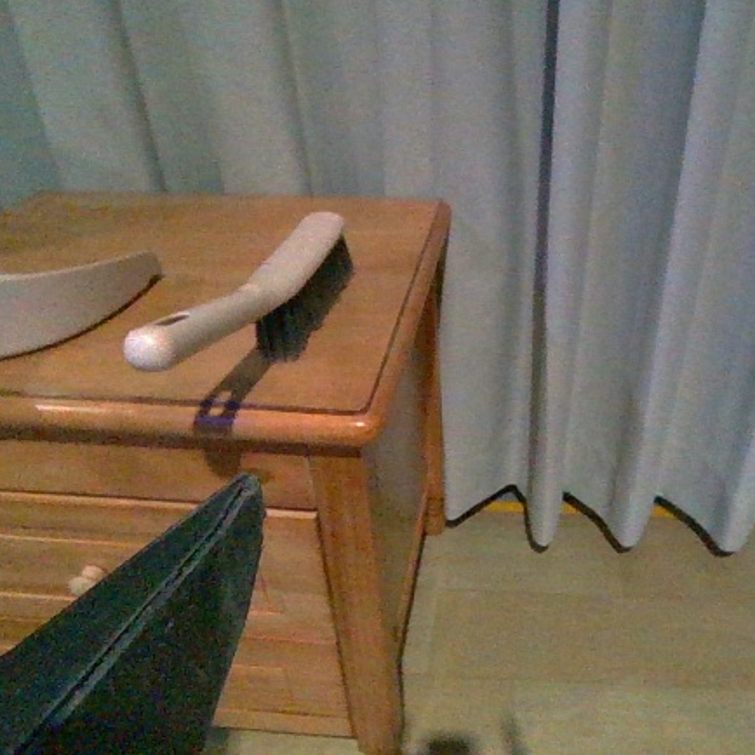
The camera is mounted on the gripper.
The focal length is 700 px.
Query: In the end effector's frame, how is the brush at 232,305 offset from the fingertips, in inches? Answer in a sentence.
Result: It's 6.2 inches left, 4.5 inches down and 11.4 inches forward in the gripper's frame.
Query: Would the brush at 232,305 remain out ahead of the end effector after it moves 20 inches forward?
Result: no
